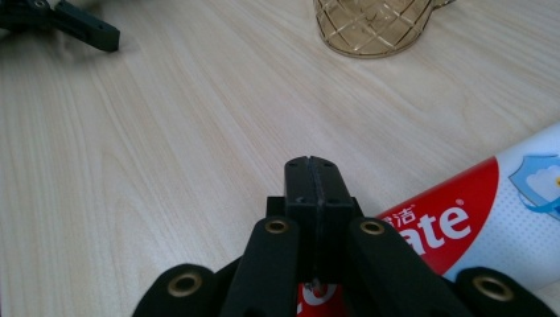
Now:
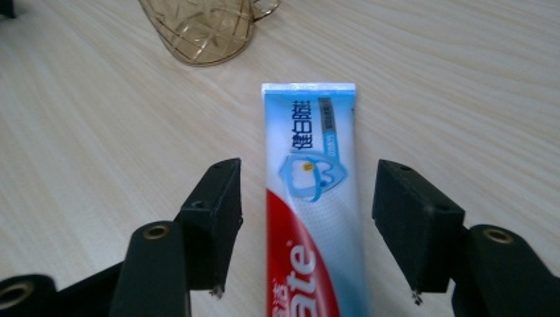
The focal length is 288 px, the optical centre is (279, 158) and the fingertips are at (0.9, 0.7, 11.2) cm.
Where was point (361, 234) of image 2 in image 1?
out of view
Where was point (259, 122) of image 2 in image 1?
[444, 134]
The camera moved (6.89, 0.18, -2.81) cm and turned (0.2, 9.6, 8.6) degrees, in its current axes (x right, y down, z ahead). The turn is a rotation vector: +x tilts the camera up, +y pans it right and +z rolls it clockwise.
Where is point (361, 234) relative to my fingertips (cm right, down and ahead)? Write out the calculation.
Same point in image 1: out of view, so can't triangulate
Estimated depth ≈ 13.0 cm
Right of the camera = (x - centre x) × depth / focal length = (361 - 279) × 13.0 / 288 = 3.7 cm
Down from the camera = (y - centre y) × depth / focal length = (234 - 158) × 13.0 / 288 = 3.4 cm
Offset = (right, down, depth) - fingertips = (3.7, 3.4, 13.0) - (0.9, 0.7, 11.2) = (2.8, 2.7, 1.8) cm
Between the fingers? no
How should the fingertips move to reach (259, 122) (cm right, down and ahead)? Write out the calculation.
Same point in image 1: (444, 134)
Lens distortion: small
With the camera's turn undone = (444, 134) rotated by (-0.2, -9.6, -8.6) degrees = (380, 118)
Parallax in x = 380 - 259 = 121 px
Pixels from centre = 380 - 279 = 101 px
Depth = (focal length × move right - pixels from centre × move ahead) / parallax = (288 × 6.89 - 101 × (-2.81)) / 121 = (1984.32 - (-283.81)) / 121 = 2268.13 / 121 = 18.7 cm
Right of the camera = (x - centre x) × depth / focal length = (259 - 279) × 18.7 / 288 = -1.3 cm
Down from the camera = (y - centre y) × depth / focal length = (122 - 158) × 18.7 / 288 = -2.3 cm
Offset = (right, down, depth) - fingertips = (-1.3, -2.3, 18.7) - (0.9, 0.7, 11.2) = (-2.2, -3.0, 7.5) cm
Between the fingers? no
